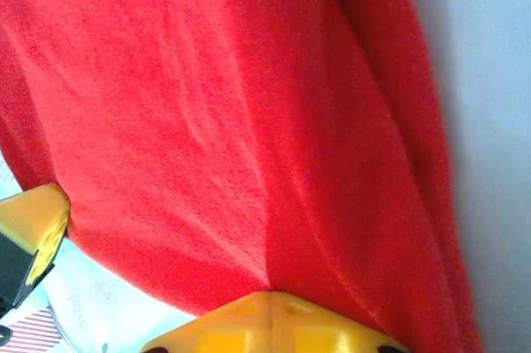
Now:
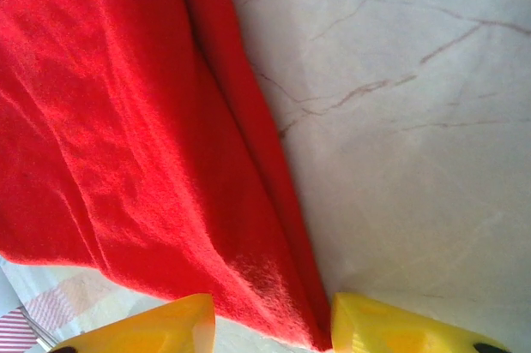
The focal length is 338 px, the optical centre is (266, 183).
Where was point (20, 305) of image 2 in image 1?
[49, 305]
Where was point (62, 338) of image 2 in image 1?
[85, 350]
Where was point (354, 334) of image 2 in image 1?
on the gripper
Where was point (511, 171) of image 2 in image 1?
out of view
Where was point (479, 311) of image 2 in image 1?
out of view
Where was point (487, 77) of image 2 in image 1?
out of view
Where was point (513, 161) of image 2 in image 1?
out of view
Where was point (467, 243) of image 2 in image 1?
out of view
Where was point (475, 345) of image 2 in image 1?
on the gripper
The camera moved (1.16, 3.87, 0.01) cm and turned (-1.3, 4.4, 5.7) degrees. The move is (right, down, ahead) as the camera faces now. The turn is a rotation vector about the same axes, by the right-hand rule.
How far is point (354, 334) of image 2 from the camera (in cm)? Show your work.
Same point in image 1: it moves with the camera, so can't triangulate
Depth by eye ≈ 7.0 cm
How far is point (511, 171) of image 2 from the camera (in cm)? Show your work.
Same point in image 1: out of view, so can't triangulate
Depth by eye ≈ 5.5 cm
